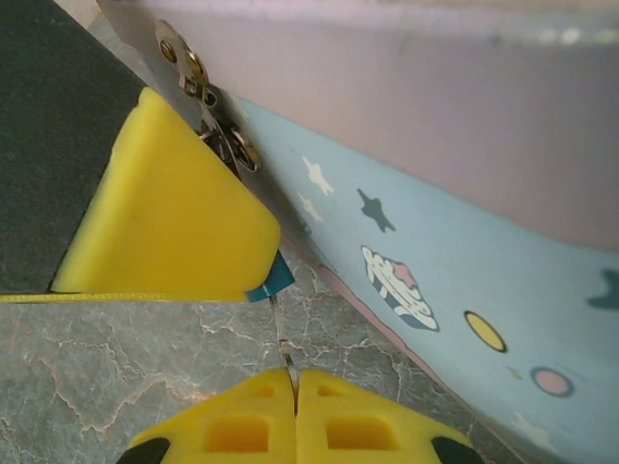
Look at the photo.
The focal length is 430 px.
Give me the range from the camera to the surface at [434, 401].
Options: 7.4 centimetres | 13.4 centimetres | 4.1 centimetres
13.4 centimetres
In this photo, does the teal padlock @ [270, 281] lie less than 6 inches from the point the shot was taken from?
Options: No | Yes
Yes
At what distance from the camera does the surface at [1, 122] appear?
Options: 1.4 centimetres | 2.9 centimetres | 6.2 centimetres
6.2 centimetres
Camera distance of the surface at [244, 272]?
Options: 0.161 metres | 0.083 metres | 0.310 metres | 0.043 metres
0.083 metres
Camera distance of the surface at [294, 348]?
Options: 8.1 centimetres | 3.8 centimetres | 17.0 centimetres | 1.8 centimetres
17.0 centimetres
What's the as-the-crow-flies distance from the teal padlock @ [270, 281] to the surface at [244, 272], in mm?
8 millimetres
